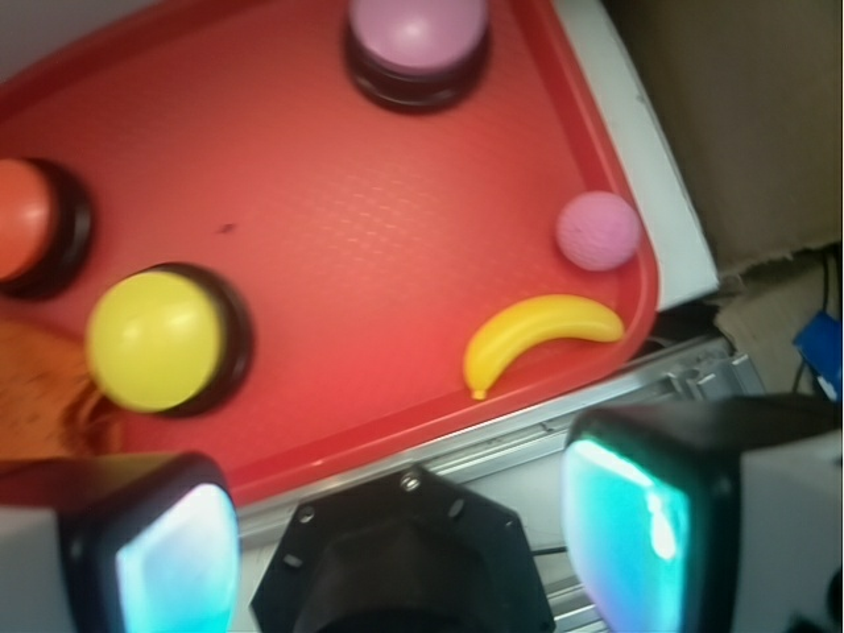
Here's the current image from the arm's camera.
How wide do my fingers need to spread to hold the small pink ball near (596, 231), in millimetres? 43 mm
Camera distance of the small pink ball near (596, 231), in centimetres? 21.8 cm
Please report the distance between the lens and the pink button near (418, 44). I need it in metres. 0.218 m
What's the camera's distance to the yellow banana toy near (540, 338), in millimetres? 228 mm
